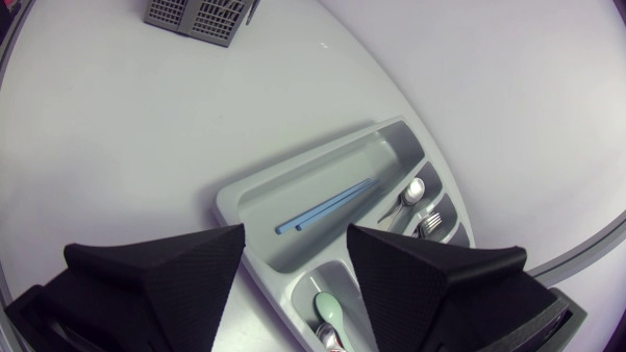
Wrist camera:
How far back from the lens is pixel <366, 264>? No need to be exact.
That's 9 cm.
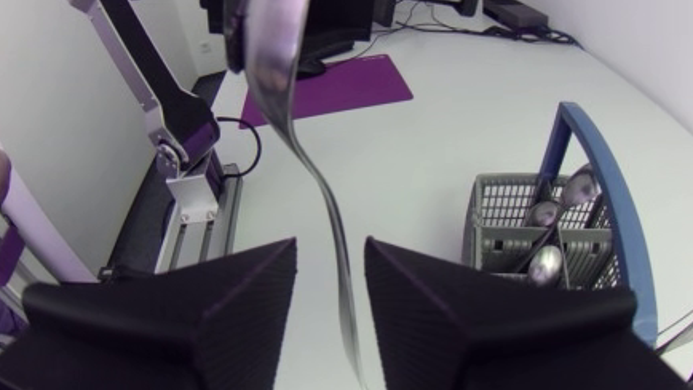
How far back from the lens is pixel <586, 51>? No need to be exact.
That's 79 cm.
